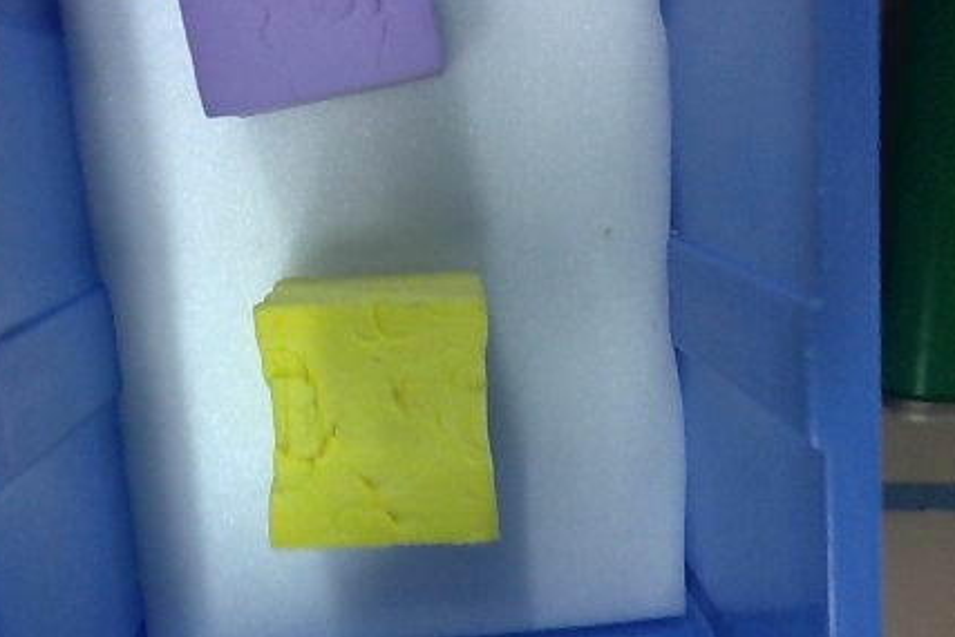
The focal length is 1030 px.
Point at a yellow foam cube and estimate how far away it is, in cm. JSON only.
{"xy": [376, 412], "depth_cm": 25.2}
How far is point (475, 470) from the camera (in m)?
0.25
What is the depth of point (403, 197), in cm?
29.6
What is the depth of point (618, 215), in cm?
29.8
